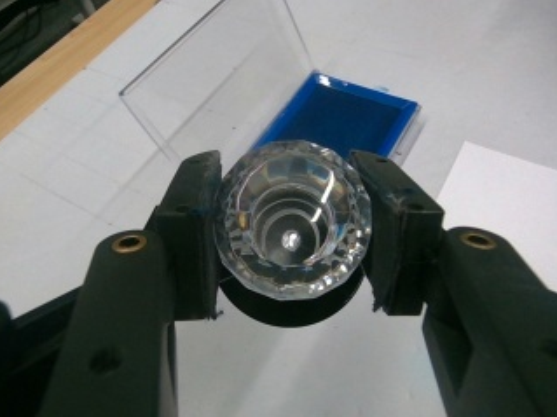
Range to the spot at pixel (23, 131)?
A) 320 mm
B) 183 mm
A)
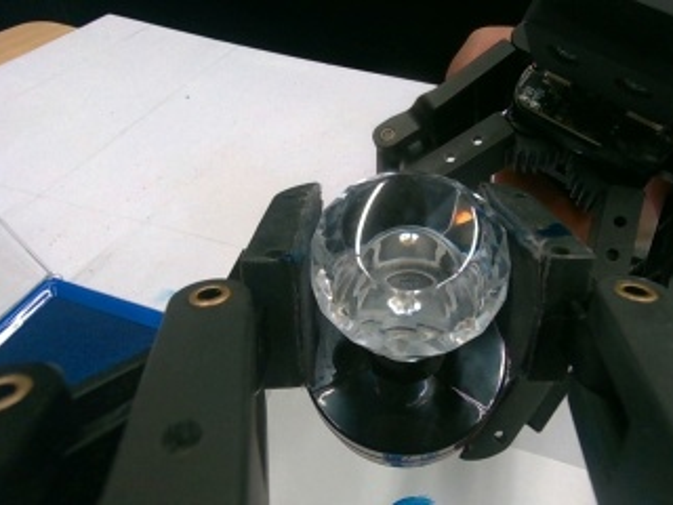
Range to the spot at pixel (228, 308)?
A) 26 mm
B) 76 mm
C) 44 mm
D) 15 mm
B)
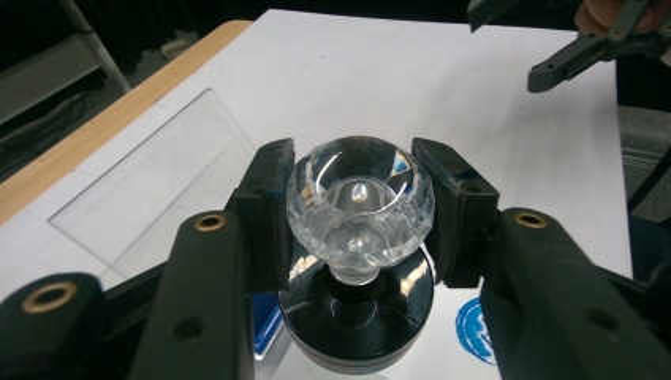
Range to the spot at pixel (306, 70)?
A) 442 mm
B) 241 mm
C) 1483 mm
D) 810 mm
A)
